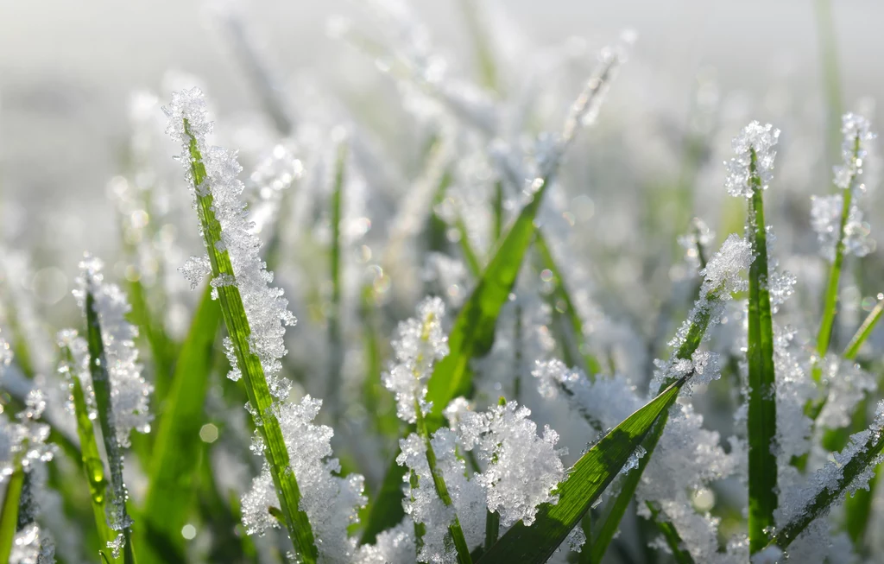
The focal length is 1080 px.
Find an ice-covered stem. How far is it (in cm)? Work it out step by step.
Pixel: (760, 326)
Endpoints: (753, 121), (760, 549)
Span in the image = √((760 - 753)² + (549 - 121)²) = 428 px
True span ≈ 4.5 cm
Depth = focal length · true span / span in the image = 1080 · 4.5 / 428 = 11.4 cm
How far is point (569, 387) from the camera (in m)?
0.119
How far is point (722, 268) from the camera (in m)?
0.107
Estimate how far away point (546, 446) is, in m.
0.108
